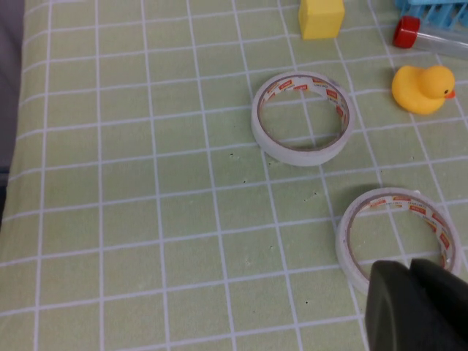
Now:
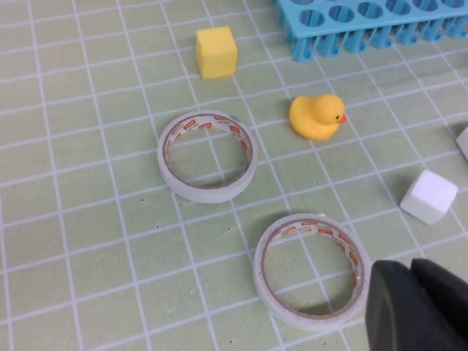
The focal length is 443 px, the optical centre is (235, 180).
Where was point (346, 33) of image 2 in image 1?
[463, 4]
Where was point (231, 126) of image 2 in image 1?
[328, 91]
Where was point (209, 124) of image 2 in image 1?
[305, 86]
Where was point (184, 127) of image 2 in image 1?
[280, 87]
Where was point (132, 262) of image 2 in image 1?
[217, 213]
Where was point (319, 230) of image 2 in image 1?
[411, 207]
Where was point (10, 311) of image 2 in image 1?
[102, 240]
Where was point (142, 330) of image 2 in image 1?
[222, 277]
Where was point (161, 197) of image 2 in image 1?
[251, 153]
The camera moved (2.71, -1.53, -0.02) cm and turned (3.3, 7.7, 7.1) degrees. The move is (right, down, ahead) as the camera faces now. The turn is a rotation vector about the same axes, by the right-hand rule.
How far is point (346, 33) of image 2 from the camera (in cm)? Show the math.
In image 1: (463, 4)
Lens distortion: small
With the camera's turn undone = (463, 4) rotated by (-3.3, -7.7, -7.1) degrees = (369, 20)
Shift in x = 369 - 346 = 23 px
Pixels from centre = 369 - 235 = 134 px
Depth = (focal length × move right - pixels from centre × move ahead) / shift = (443 × 2.71 - 134 × (-0.02)) / 23 = (1200.53 - (-2.68)) / 23 = 1203.21 / 23 = 52.3 cm
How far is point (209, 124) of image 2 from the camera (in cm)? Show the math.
In image 1: (305, 86)
Lens distortion: small
With the camera's turn undone = (305, 86) rotated by (-3.3, -7.7, -7.1) degrees = (234, 109)
Shift in x = 234 - 209 = 25 px
Pixels from centre = 234 - 235 = -1 px
Depth = (focal length × move right - pixels from centre × move ahead) / shift = (443 × 2.71 - (-1) × (-0.02)) / 25 = (1200.53 - 0.02) / 25 = 1200.51 / 25 = 48.0 cm
